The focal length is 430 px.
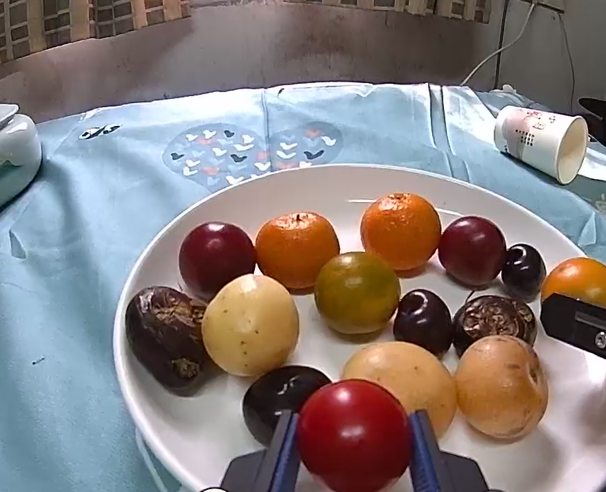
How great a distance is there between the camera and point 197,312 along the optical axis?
0.18 m

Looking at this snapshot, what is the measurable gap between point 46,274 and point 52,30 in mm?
749

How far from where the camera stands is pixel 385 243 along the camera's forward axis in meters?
0.23

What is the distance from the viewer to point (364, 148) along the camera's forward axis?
388 mm

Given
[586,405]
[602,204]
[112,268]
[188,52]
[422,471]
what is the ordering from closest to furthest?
1. [422,471]
2. [586,405]
3. [112,268]
4. [602,204]
5. [188,52]

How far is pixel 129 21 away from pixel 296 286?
2.650 ft

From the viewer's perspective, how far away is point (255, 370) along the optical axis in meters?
0.15

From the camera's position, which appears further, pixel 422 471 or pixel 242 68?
pixel 242 68

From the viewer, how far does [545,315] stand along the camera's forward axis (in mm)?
152

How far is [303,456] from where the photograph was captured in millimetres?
103

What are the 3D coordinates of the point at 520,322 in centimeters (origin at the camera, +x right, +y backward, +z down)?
(10.1, -17.8, 3.4)

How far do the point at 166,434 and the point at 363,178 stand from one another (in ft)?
0.71

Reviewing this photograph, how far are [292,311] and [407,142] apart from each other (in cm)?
27.5

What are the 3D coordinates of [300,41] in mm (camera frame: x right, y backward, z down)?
(-16, -939, -493)

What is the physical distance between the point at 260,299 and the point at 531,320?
0.13m

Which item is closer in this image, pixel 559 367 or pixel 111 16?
pixel 559 367

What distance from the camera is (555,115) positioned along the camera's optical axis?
0.35m

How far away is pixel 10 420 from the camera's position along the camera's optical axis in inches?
6.45

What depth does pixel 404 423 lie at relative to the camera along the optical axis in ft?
0.34

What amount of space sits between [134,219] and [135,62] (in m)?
0.79

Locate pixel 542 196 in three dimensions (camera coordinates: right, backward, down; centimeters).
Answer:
(20.7, -33.1, -5.0)

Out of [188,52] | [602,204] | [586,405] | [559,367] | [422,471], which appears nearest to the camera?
[422,471]

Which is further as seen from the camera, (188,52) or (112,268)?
(188,52)
